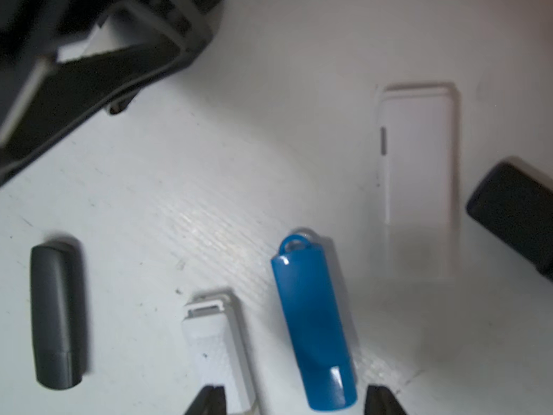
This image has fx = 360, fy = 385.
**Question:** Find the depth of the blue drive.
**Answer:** Looks like 11.1 centimetres.

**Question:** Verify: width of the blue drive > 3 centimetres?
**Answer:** no

